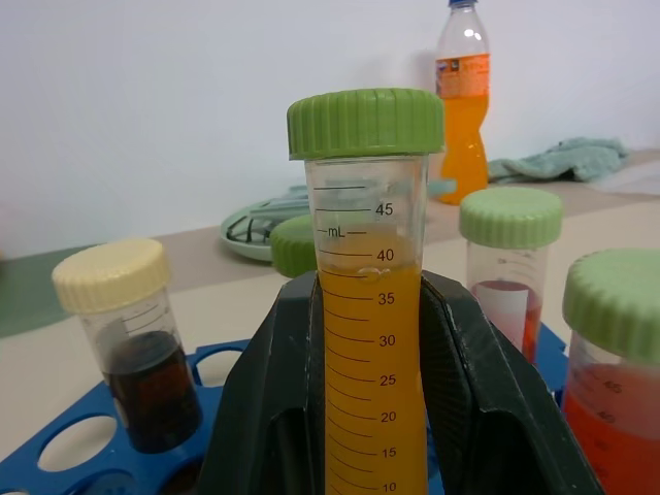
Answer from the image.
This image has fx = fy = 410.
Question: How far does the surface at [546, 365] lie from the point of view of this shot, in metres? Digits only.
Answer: 0.172

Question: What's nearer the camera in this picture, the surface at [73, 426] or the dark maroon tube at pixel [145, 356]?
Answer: dark maroon tube at pixel [145, 356]

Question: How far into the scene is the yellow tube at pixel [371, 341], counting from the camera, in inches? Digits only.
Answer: 3.6

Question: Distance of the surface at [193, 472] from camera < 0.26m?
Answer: yep

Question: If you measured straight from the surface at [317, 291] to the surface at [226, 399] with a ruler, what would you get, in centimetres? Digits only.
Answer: 3.6

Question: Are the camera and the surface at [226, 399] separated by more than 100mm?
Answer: nope

